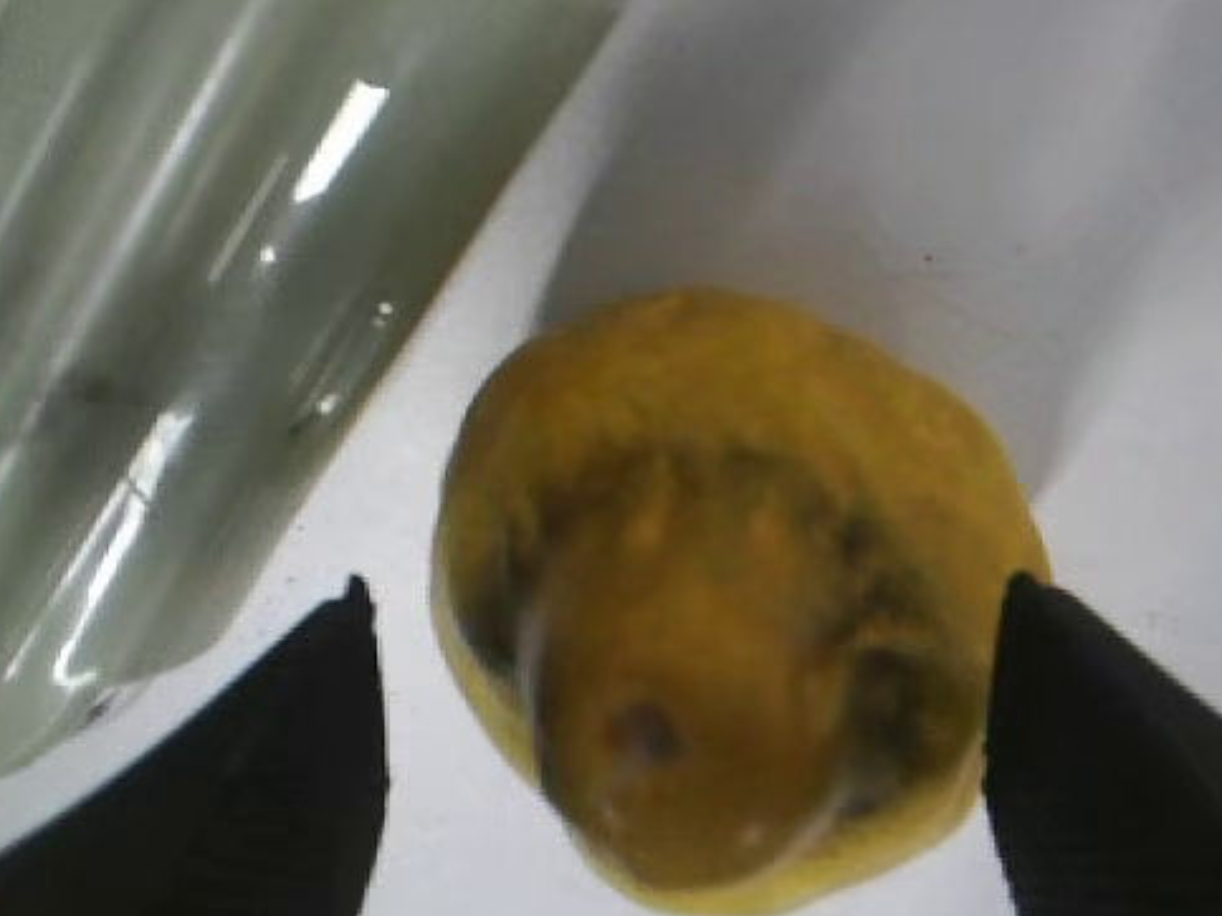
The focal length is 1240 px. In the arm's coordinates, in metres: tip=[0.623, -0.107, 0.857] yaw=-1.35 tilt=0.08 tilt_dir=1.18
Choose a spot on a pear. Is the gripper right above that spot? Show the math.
Pear: at (732, 598)
Where the gripper would land: (687, 657)
Gap right in the image ≈ 0.004 m
Gap up in the image ≈ 0.010 m
Image right, in the arm's axes = (cos(yaw), sin(yaw)) = (cos(-1.35), sin(-1.35)) = (0.219, -0.976)
Image up, in the arm's axes = (-sin(yaw), cos(yaw)) = (0.976, 0.219)
Move = gap right * image right + gap up * image up = 0.004 * (0.219, -0.976) + 0.010 * (0.976, 0.219) = (0.011, -0.002) m
Goal = tip + move = (0.623, -0.107) + (0.011, -0.002) = (0.634, -0.109) m
Distance to move = sqrt(0.011^2 + (-0.002)^2) = 0.011 m
Lined up (within 0.02 m)? 0.011 < 0.02, so yes
